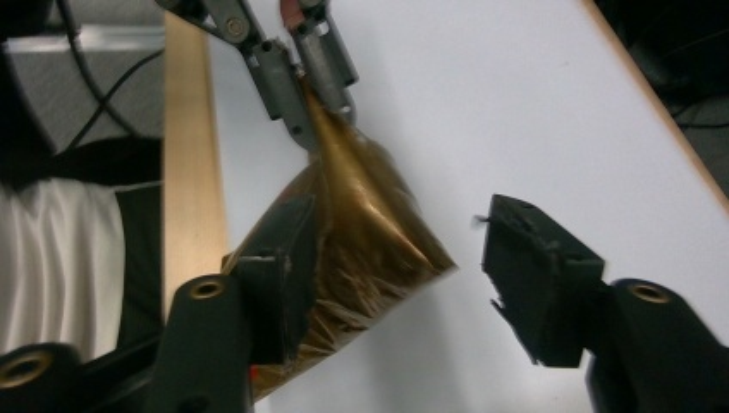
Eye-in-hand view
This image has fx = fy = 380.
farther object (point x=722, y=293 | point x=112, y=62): point x=112, y=62
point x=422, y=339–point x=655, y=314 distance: 24.8 cm
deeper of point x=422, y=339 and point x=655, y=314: point x=422, y=339
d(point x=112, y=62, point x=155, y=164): 104.4 cm
